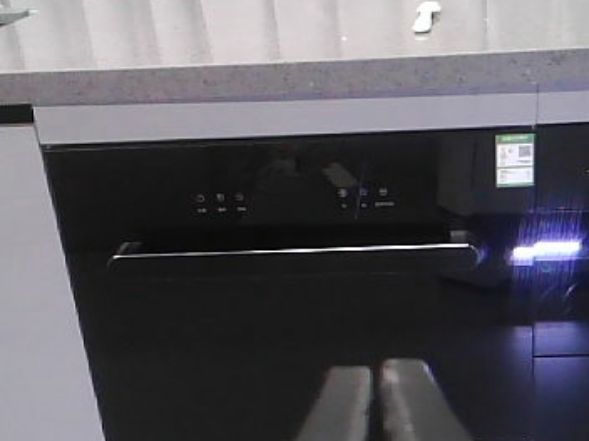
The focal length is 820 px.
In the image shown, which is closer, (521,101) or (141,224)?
(521,101)

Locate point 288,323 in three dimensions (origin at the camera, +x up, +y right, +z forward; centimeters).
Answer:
(-13.1, -0.7, 106.2)

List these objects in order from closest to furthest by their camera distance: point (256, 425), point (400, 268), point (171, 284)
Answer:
point (400, 268)
point (171, 284)
point (256, 425)

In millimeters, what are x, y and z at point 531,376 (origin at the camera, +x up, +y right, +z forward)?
(-203, 306, 1054)

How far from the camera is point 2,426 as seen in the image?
1.183 meters

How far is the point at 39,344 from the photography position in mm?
1119

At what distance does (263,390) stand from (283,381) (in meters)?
0.030

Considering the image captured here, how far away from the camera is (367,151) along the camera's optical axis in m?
0.962

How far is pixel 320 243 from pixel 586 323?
13.70 inches

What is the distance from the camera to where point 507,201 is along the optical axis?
3.160 ft

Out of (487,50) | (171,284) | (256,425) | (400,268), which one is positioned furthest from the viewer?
(256,425)

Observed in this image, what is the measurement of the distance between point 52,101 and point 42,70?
3.5cm

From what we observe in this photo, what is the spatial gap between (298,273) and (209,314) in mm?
137

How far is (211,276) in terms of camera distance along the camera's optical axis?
3.377ft

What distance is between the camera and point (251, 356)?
1.089 meters

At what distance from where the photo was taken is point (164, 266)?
1.028 meters

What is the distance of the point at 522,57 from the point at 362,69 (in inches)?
6.92

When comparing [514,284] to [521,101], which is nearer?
[521,101]

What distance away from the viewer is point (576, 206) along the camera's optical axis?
37.54 inches

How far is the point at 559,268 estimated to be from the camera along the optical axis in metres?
0.988

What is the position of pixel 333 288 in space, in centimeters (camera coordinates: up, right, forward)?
(-8.5, 4.9, 103.2)

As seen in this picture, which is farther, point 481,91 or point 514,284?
point 514,284

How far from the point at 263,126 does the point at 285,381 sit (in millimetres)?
350
